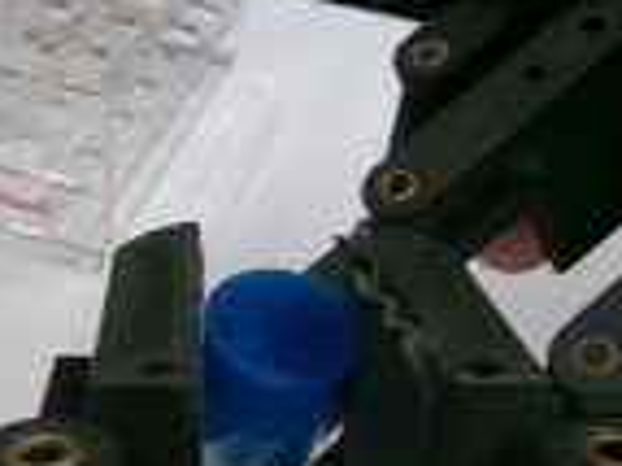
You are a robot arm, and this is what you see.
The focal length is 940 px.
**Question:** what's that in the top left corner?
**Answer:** a clear plastic rack

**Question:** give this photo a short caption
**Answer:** robot gripper around a blue-capped tube

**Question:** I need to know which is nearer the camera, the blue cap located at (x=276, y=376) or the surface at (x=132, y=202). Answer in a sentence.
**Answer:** That's the blue cap located at (x=276, y=376).

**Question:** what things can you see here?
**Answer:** there's a black gripper, a tube with a blue cap, a clear plastic rack, a white surface and what looks like a fingertip.

